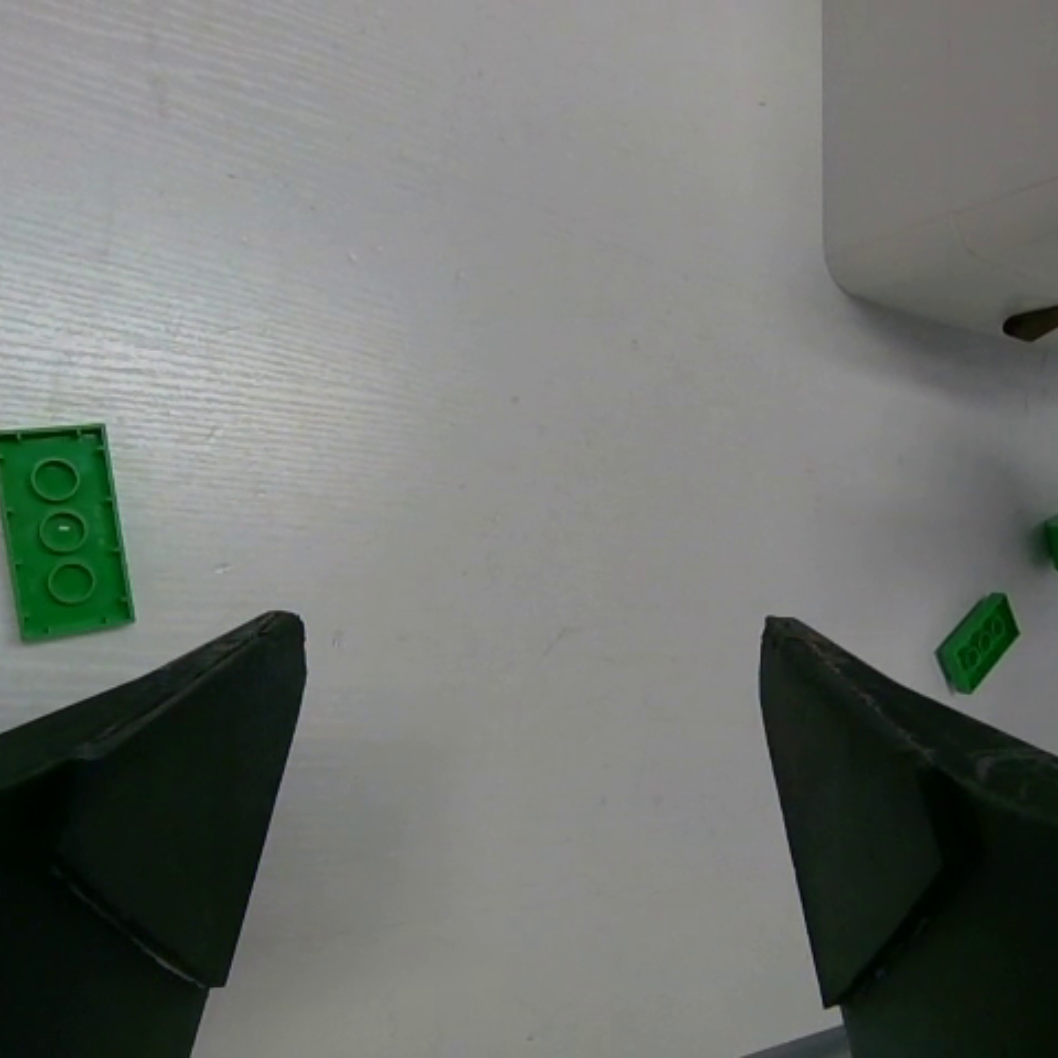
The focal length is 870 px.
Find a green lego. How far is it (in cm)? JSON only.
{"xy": [54, 474], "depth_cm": 26.7}
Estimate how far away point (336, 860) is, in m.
0.319
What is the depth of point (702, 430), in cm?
41.7
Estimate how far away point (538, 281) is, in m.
0.370
